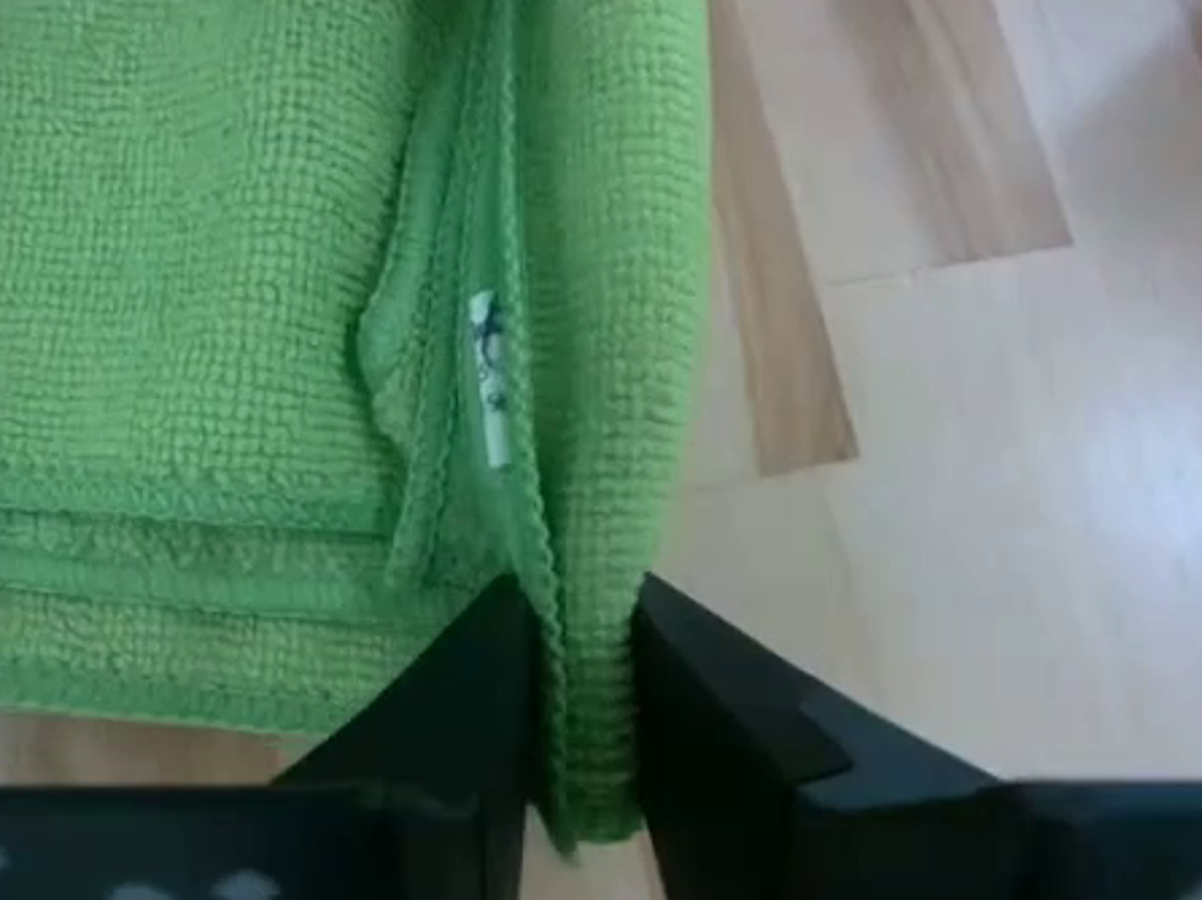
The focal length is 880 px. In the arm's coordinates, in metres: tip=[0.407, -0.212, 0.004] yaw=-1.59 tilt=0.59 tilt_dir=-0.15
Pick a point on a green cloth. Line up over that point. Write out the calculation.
Green cloth: at (68, 222)
Going straight down, the gripper lands at: (568, 614)
Error right in the image ≈ -0.068 m
Error up in the image ≈ 0.053 m
Image right, in the arm's axes = (cos(yaw), sin(yaw)) = (cos(-1.59), sin(-1.59)) = (-0.019, -1.000)
Image up, in the arm's axes = (-sin(yaw), cos(yaw)) = (1.000, -0.019)
Move = error right × image right + error up × image up = -0.068 × (-0.019, -1.000) + 0.053 × (1.000, -0.019) = (0.054, 0.067) m
Goal = tip + move = (0.407, -0.212) + (0.054, 0.067) = (0.461, -0.145) m
Distance to move = √(0.054² + 0.067²) = 0.086 m
Lined up to begin with (within 0.02 m)? 0.086 ≥ 0.02, so no
